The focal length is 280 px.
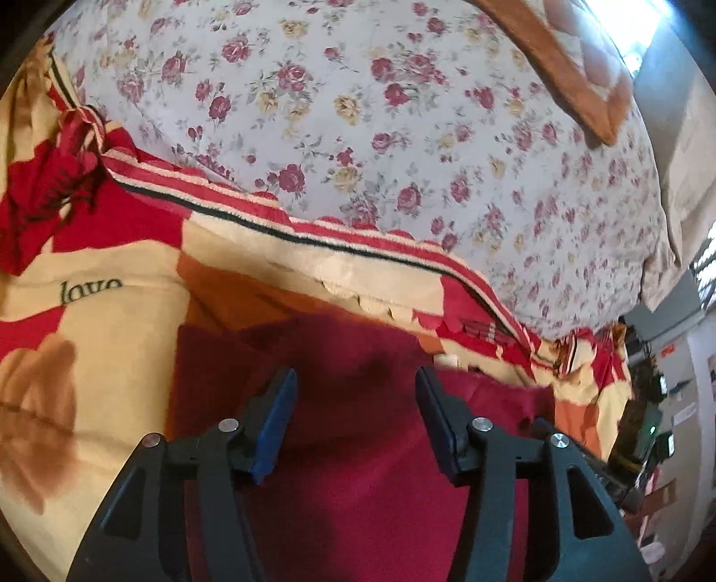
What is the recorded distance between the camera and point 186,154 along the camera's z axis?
175 mm

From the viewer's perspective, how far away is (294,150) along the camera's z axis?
0.663 feet

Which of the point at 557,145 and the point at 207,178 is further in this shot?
the point at 557,145

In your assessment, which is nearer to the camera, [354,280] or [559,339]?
[354,280]

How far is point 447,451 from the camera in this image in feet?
0.230

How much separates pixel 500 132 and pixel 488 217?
10.1 cm

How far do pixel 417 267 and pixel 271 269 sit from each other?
150 mm

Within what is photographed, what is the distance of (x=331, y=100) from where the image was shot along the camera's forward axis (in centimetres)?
18.7

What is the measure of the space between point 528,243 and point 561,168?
0.400ft

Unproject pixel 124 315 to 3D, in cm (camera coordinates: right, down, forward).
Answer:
(-14.1, 0.9, 12.1)

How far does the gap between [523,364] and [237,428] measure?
43.2 cm

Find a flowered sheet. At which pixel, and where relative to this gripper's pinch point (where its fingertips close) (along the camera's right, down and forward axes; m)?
(358,112), offset (0.001, -0.195, 0.066)

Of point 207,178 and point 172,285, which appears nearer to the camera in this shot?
point 172,285

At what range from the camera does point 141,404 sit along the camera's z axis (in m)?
0.105

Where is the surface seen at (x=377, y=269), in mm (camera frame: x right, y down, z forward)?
(19, -29, 261)

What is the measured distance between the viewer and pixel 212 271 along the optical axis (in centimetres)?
17.8

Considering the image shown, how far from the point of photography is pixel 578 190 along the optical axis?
29.3cm

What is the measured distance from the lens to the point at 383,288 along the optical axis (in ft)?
0.867
